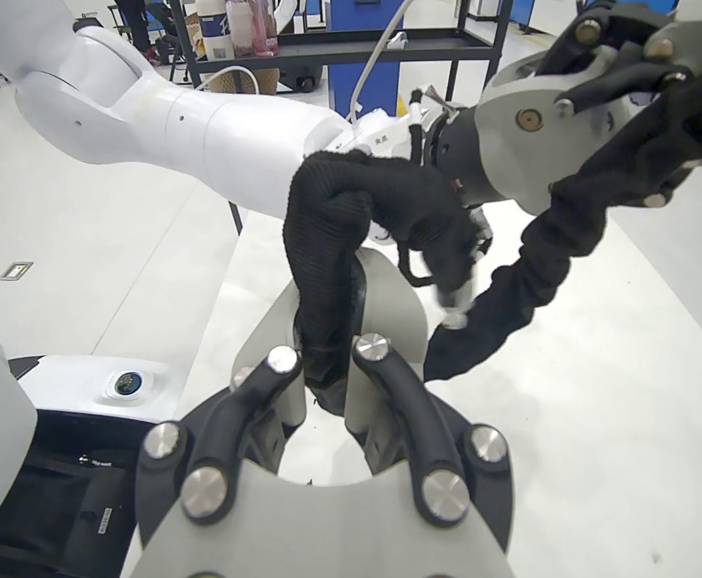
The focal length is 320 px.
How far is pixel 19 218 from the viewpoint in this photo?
155.0 centimetres

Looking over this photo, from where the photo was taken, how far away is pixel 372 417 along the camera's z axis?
88 millimetres

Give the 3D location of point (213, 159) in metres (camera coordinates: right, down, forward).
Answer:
(-0.122, -0.112, 0.264)

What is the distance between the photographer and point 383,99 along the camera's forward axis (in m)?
2.069

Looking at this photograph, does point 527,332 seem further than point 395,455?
Yes

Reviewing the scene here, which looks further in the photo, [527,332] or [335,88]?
[335,88]

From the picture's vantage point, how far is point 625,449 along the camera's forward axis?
29.1 centimetres

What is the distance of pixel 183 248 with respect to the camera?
1.469 meters

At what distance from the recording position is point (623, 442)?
295 mm

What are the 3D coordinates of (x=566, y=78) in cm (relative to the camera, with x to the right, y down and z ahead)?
(9.0, -8.8, 12.7)

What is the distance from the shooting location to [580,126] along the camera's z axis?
5.26 inches

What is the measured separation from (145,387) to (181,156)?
504 millimetres

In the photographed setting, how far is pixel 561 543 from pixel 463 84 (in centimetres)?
383.0

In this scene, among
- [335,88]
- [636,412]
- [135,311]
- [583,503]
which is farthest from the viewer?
[335,88]

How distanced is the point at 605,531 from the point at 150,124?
1.689ft

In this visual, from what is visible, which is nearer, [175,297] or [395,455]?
[395,455]

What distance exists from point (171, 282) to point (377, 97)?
5.662ft

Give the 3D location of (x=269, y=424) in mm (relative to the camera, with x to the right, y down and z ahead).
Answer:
(-21, 34, 80)

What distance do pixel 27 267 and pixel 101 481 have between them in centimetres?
135.0

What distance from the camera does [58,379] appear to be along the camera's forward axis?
613 mm

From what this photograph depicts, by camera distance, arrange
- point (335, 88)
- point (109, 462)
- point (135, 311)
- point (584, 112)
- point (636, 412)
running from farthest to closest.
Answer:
point (335, 88), point (135, 311), point (109, 462), point (636, 412), point (584, 112)

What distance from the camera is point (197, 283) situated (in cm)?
132.8

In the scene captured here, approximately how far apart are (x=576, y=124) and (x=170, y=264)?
61.68 inches
